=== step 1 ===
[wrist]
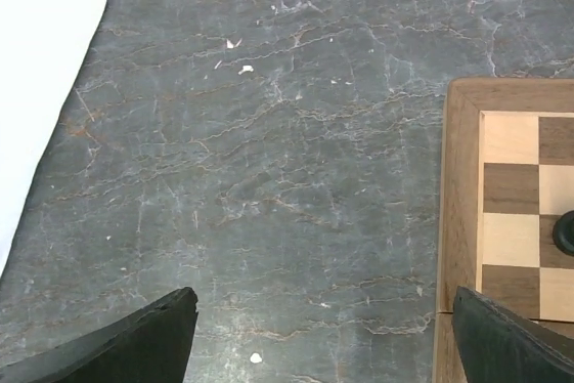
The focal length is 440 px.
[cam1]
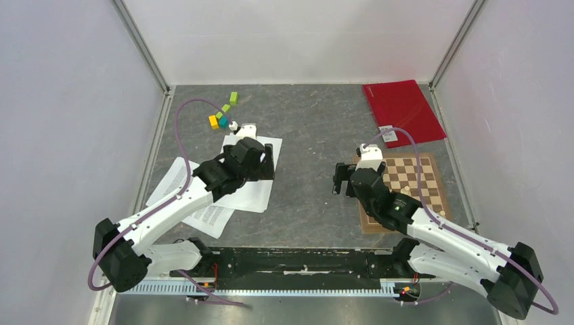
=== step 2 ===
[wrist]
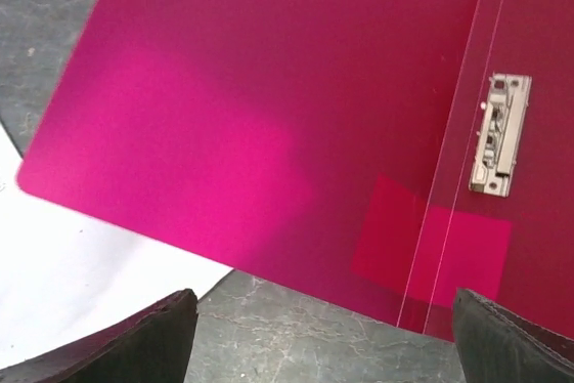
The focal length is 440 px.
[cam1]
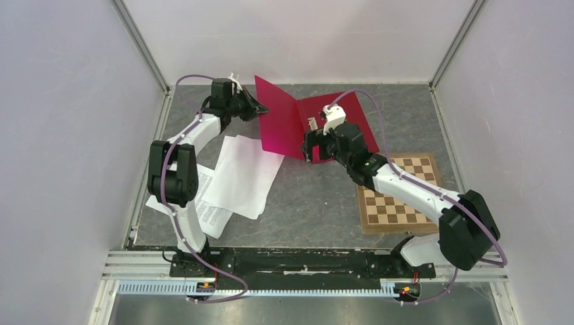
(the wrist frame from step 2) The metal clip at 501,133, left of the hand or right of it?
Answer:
Right
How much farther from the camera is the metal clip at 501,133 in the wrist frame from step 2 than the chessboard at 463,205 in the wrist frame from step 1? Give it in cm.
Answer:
7.3 centimeters
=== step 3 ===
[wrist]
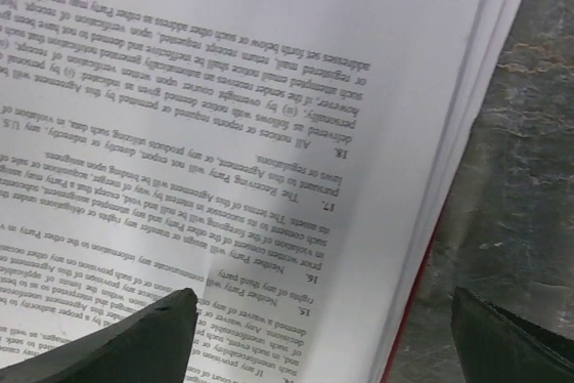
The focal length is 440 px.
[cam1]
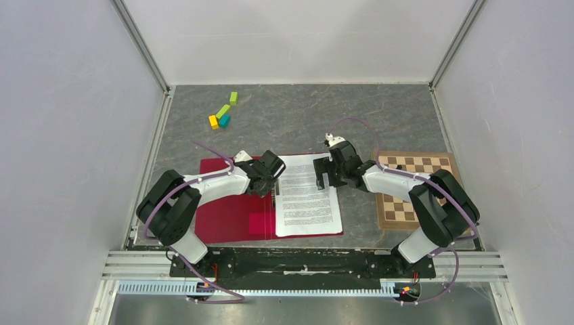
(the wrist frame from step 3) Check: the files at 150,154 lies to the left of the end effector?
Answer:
Yes
